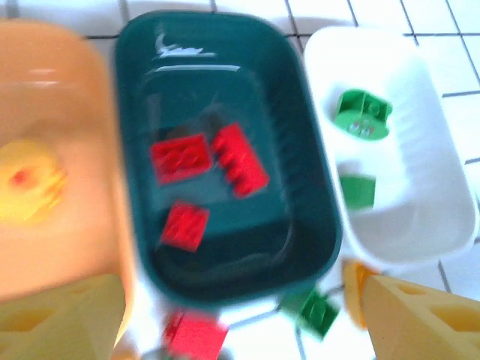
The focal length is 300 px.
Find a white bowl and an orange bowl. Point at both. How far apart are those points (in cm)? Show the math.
White bowl: pixel (442, 150), depth ≈ 32.1 cm
Orange bowl: pixel (75, 112), depth ≈ 26.6 cm
Gap in the image plane ≈ 37.2 cm
Depth gap = 32.1 - 26.6 = 5.5 cm
Distance = sqrt(gap in the image plane^2 + depth gap^2) = sqrt(37.2^2 + 5.5^2) = 37.6 cm
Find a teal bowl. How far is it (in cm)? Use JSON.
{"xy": [135, 112], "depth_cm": 27.4}
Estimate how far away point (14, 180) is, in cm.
21.3
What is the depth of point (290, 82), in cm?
28.7
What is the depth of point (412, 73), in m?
0.338
